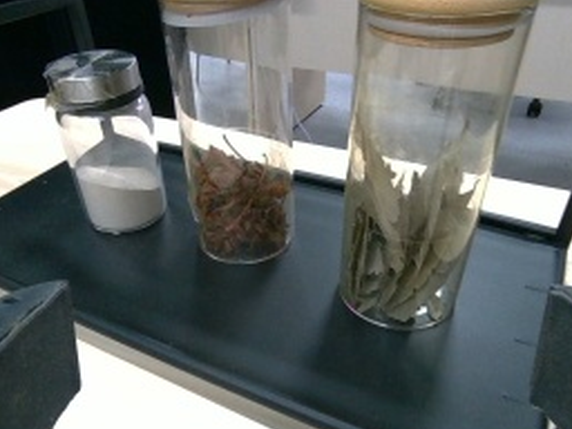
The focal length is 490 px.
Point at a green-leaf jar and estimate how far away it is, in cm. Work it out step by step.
Position in the image: (423, 166)
Opposite edges: (349, 154), (492, 166)
Span in the image = sqrt((492 - 349)^2 + (166 - 154)^2) = 144 px
True span ≈ 6.1 cm
Depth = focal length * true span / span in the image = 490 * 6.1 / 144 = 20.8 cm
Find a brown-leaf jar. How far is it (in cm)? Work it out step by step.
Position in the image: (235, 132)
Opposite edges: (179, 131), (291, 127)
Span in the image = sqrt((291 - 179)^2 + (131 - 127)^2) = 112 px
True span ≈ 6.2 cm
Depth = focal length * true span / span in the image = 490 * 6.2 / 112 = 27.1 cm
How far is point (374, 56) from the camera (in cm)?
18.8
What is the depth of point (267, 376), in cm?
24.0
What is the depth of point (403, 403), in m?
0.22
